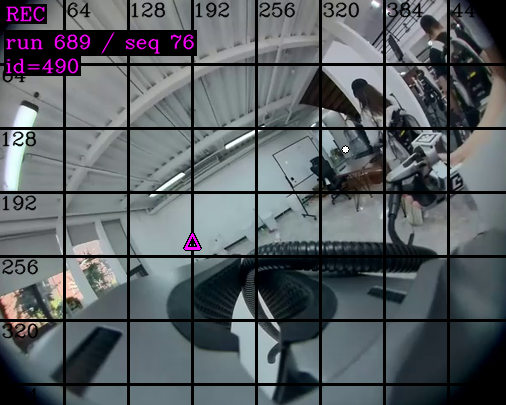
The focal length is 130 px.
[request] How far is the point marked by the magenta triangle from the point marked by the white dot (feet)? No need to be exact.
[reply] 23
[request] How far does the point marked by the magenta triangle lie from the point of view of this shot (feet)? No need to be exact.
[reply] 13
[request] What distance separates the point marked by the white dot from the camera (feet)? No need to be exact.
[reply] 15
